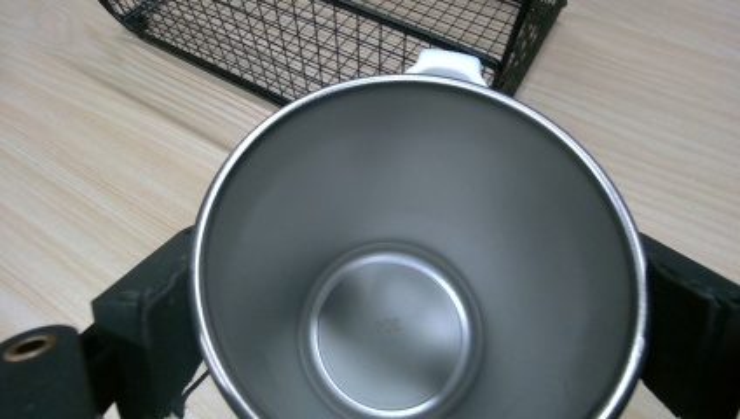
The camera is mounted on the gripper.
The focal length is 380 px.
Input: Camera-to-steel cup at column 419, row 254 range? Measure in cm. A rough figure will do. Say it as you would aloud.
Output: ten centimetres
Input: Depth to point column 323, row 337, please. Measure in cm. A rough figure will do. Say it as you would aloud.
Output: ten centimetres
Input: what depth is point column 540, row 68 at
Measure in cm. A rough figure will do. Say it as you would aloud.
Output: twenty-nine centimetres
